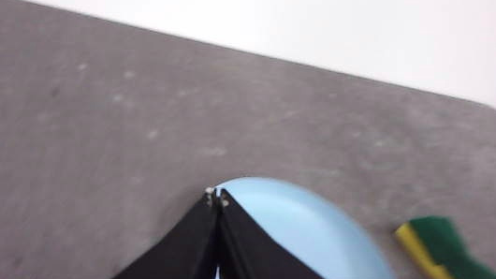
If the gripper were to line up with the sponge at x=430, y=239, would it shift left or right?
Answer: right
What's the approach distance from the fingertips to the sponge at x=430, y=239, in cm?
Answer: 28.5 cm
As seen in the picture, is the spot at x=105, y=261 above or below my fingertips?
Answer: below
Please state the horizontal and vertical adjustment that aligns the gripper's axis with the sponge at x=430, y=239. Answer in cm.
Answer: right 23.9 cm and down 22.3 cm
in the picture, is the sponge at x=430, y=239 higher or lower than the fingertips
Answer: lower
